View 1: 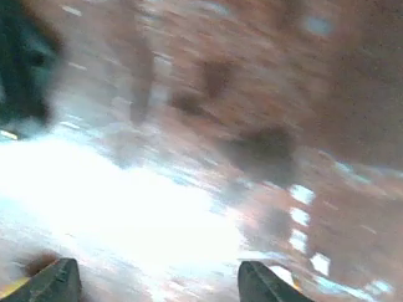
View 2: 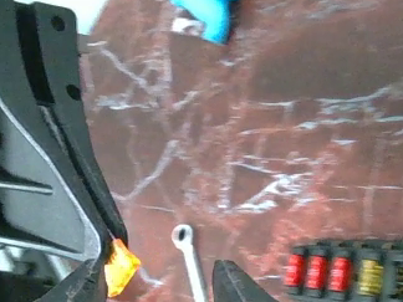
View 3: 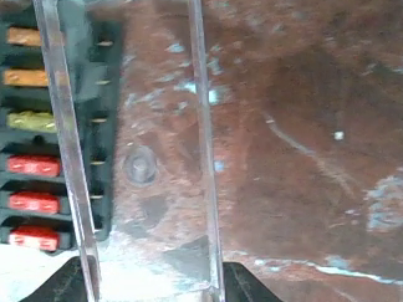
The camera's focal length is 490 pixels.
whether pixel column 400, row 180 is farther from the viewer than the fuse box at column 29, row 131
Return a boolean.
true

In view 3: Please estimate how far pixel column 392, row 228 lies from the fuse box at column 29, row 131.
162 millimeters

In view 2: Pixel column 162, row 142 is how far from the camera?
489 millimeters

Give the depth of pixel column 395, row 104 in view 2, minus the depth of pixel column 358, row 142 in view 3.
118 millimeters

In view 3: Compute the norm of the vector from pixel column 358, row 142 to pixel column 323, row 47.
43 millimeters

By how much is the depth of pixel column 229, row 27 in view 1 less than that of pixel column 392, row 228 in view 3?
61 millimeters

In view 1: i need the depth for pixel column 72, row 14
161 millimeters

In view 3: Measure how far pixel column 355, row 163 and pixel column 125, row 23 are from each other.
114 millimeters

